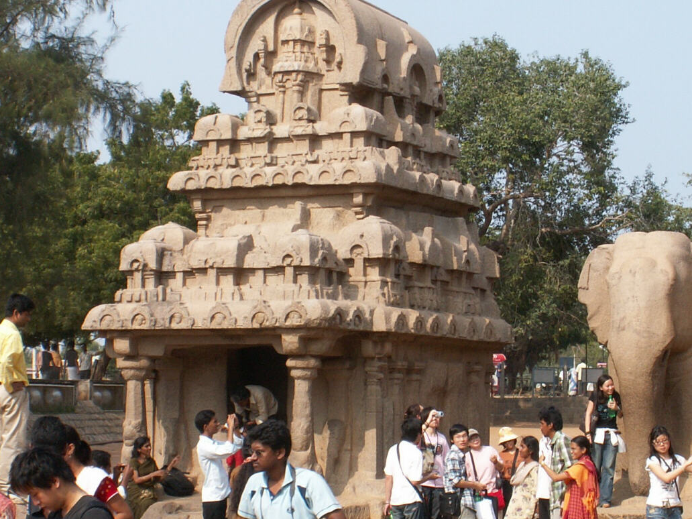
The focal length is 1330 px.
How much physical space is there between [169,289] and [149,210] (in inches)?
802

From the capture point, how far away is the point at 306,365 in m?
12.8

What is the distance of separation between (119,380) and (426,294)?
28723mm

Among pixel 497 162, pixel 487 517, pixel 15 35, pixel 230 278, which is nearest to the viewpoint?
pixel 487 517

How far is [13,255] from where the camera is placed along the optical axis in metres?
24.7

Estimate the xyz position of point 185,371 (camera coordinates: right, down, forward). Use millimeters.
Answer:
(-1708, 1197, 14268)

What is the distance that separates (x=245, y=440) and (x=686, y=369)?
190 inches

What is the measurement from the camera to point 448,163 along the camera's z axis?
51.3 ft

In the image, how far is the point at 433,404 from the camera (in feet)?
47.3

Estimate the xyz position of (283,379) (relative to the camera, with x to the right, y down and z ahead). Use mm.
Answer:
(-720, 1394, 15526)

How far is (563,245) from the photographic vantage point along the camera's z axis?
32976mm

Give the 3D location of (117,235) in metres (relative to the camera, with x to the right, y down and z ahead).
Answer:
(-5.56, -0.58, 32.80)

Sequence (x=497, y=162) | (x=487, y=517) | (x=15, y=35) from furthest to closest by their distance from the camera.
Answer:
(x=497, y=162) > (x=15, y=35) > (x=487, y=517)

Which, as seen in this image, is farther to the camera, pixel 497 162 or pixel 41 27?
pixel 497 162

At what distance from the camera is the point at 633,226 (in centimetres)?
3267

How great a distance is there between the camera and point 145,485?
36.7ft

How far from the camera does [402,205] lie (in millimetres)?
14682

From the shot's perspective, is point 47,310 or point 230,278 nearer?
point 230,278

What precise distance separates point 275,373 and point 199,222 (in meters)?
2.01

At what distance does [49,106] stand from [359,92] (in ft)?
27.2

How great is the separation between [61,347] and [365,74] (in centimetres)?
3978

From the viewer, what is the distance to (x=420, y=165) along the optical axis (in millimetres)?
14762

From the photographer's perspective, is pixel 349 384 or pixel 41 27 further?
pixel 41 27
